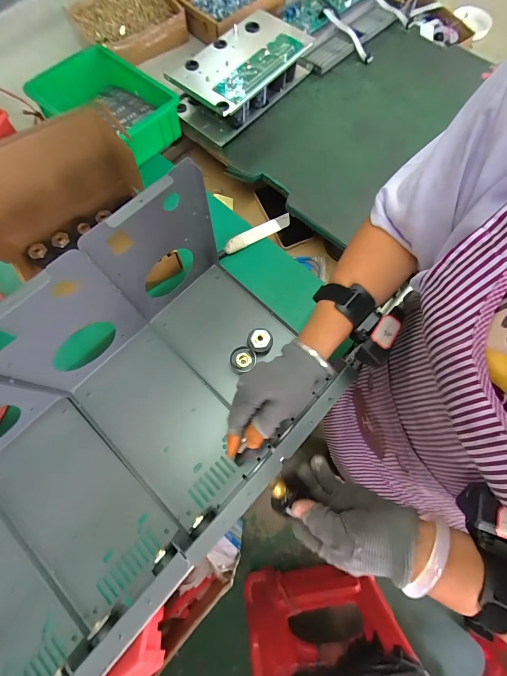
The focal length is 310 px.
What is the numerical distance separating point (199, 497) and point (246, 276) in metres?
0.33

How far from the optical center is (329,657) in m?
0.66

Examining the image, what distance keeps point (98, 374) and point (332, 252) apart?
1.555 feet

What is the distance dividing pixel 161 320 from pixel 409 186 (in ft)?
1.22

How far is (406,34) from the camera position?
0.75 meters

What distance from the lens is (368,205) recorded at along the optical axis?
625 mm

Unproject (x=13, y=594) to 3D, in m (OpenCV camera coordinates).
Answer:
(-0.299, 0.318, 0.396)

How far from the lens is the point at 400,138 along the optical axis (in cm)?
63.4

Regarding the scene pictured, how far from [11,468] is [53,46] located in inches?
34.84

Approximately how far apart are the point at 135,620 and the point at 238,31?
3.041 ft

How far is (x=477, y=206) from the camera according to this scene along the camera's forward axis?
0.21m

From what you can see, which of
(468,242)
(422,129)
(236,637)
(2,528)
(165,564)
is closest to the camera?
(468,242)

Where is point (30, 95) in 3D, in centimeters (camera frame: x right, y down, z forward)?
(-38.7, -42.2, 52.6)

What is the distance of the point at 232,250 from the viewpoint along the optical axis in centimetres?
53.0

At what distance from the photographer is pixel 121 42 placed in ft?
1.99

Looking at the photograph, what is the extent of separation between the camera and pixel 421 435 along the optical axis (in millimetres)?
352

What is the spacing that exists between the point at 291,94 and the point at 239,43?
0.13 metres

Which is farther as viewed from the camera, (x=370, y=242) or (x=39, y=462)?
(x=39, y=462)

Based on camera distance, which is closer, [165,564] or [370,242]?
[370,242]

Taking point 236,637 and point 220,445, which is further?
point 236,637

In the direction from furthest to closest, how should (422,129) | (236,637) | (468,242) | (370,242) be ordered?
(236,637) → (422,129) → (370,242) → (468,242)

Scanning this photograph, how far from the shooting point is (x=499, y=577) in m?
0.26

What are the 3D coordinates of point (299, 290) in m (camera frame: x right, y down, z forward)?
(0.076, -0.081, 0.521)
